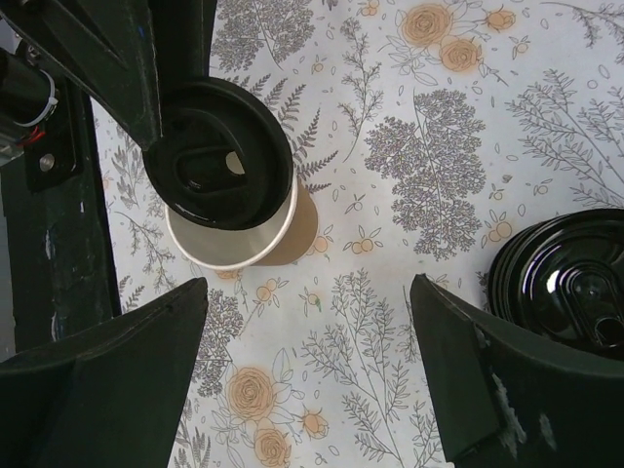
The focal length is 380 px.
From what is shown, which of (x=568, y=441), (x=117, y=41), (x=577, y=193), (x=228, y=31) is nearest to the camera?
(x=568, y=441)

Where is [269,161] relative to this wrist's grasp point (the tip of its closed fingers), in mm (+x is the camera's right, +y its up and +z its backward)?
(-21, 59, -47)

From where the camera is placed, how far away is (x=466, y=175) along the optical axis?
27.8 cm

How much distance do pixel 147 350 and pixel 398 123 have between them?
260 mm

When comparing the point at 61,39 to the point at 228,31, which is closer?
the point at 61,39

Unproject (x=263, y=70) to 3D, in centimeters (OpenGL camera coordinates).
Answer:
(-4.5, 15.4, -35.0)

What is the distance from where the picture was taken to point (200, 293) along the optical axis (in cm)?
14.3

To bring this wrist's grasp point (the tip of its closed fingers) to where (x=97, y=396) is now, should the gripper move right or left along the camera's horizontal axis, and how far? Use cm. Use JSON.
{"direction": "left", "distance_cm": 4.1}

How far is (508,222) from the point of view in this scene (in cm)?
26.4

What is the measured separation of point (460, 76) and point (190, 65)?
0.20 meters

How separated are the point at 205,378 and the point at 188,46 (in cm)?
24.4

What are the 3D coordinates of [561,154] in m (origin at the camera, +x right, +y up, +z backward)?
(0.172, 0.058, -0.262)

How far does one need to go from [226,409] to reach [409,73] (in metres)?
0.30

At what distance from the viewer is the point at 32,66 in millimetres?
401

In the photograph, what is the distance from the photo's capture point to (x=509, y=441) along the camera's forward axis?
0.08m

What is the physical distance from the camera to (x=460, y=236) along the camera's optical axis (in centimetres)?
27.2

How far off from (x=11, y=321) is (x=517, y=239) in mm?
466

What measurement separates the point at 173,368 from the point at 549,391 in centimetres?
9.7

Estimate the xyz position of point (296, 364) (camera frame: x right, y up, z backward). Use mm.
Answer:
(-12, -96, -290)

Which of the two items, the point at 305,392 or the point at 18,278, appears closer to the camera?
the point at 305,392

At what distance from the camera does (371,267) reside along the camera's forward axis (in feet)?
0.94

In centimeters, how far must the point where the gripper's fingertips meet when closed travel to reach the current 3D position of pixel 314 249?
15.4

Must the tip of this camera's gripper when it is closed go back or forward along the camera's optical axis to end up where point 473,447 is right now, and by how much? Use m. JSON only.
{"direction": "back", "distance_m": 0.055}

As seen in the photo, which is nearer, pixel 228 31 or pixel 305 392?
pixel 305 392

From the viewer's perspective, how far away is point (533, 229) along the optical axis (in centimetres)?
20.6

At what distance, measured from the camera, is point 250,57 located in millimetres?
357

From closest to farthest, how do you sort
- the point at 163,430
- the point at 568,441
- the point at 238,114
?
the point at 568,441
the point at 163,430
the point at 238,114
